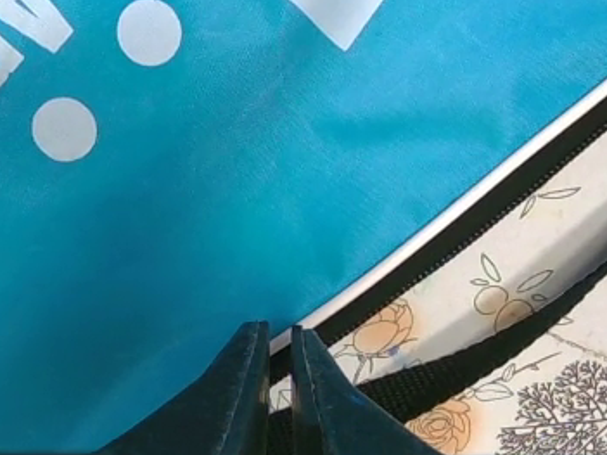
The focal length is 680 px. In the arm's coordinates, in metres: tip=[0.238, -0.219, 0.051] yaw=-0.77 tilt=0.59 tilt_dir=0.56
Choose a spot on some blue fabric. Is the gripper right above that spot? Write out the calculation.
Blue fabric: pixel (261, 165)
Where the gripper would land: (270, 316)
Gap right in the picture ≈ -0.002 m
Gap up in the picture ≈ 0.037 m
Picture right, in the arm's axes = (cos(yaw), sin(yaw)) = (cos(-0.77), sin(-0.77)) = (0.718, -0.696)
Picture up, in the arm's axes = (-sin(yaw), cos(yaw)) = (0.696, 0.718)
Move = gap right · picture right + gap up · picture up = -0.002 · (0.718, -0.696) + 0.037 · (0.696, 0.718) = (0.024, 0.028) m
Goal = tip + move = (0.238, -0.219) + (0.024, 0.028) = (0.262, -0.191) m
Length of the move = √(0.024² + 0.028²) = 0.037 m
Lined up (within 0.02 m)? 0.037 ≥ 0.02, so no
